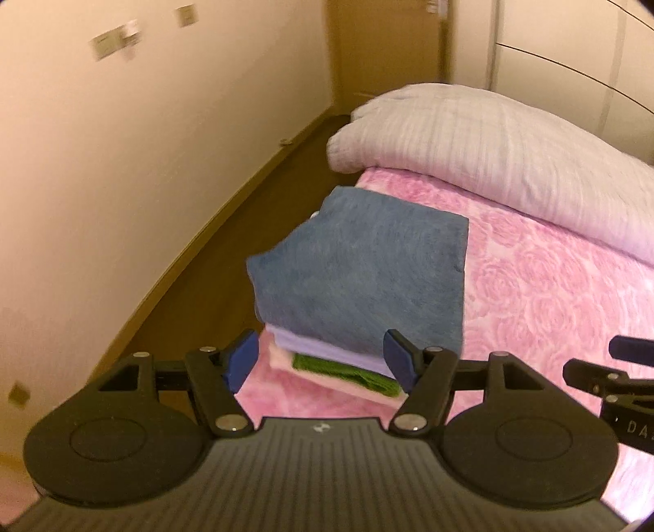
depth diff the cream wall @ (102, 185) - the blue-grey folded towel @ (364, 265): 0.481 metres
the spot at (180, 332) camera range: 1.193 metres
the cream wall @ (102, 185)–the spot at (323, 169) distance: 1.304 metres
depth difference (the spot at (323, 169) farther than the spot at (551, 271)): 1.281 metres
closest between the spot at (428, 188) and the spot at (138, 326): the spot at (428, 188)
